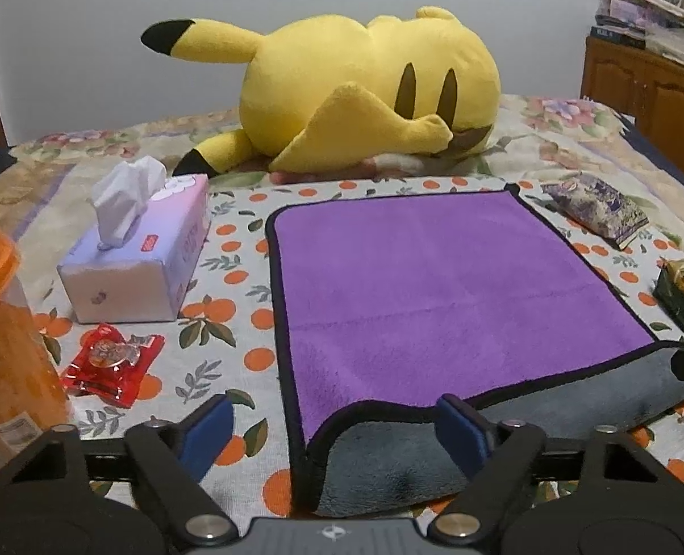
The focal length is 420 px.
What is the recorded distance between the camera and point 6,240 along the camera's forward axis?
155mm

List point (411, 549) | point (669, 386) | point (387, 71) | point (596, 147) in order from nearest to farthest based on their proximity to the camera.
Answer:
point (411, 549) < point (669, 386) < point (387, 71) < point (596, 147)

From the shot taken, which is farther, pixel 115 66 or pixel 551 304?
pixel 115 66

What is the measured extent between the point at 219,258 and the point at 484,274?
0.754 ft

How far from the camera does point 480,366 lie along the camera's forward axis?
0.842 feet

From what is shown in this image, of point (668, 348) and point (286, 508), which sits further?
point (668, 348)

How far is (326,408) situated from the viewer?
0.230m

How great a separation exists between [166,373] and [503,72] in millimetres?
1791

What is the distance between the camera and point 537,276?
1.109 ft

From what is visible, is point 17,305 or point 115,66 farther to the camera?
point 115,66

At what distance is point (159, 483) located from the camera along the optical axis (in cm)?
6.8

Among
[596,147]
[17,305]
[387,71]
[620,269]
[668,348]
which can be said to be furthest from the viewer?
[596,147]

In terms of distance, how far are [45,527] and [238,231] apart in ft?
1.225

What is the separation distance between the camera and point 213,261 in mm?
363

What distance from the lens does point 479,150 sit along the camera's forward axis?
61.7cm

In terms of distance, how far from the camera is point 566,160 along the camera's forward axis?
2.137 ft

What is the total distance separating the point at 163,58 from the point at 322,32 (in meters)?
1.144

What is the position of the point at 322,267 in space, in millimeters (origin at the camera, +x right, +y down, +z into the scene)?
(-16, -8, 345)

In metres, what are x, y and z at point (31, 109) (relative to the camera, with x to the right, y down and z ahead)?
(-1.260, -0.715, 1.283)

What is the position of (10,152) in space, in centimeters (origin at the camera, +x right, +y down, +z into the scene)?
(-66.1, -26.5, 62.8)

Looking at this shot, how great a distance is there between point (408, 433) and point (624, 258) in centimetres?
33.5

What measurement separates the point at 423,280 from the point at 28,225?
48.9 centimetres

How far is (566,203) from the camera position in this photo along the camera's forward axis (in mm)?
438
